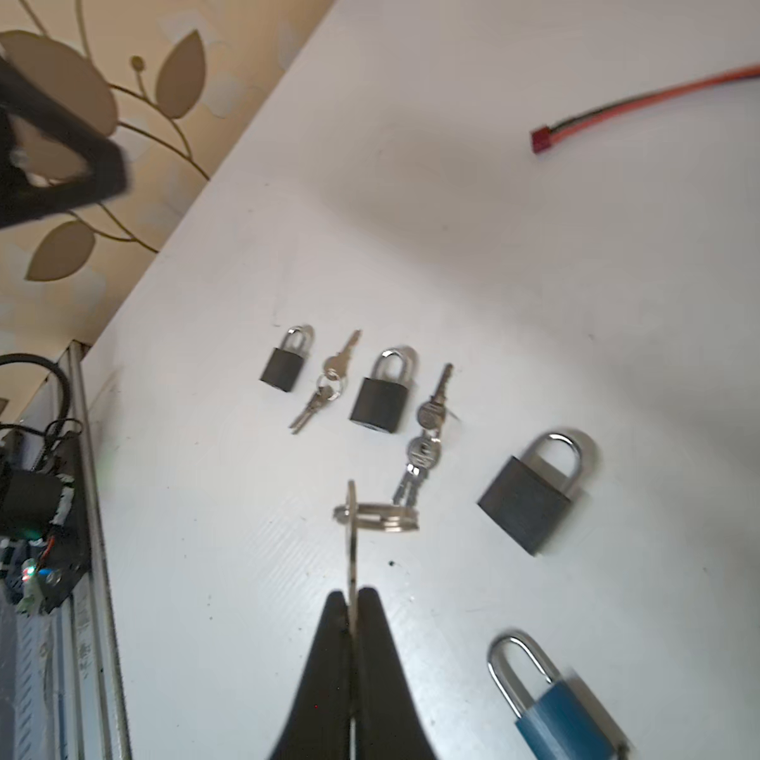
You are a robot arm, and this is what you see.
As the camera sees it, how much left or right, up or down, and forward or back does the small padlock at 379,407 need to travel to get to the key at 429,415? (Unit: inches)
Right by 1.1 inches, down by 0.1 inches and back by 0.6 inches.

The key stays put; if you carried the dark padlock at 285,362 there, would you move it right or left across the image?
Right.

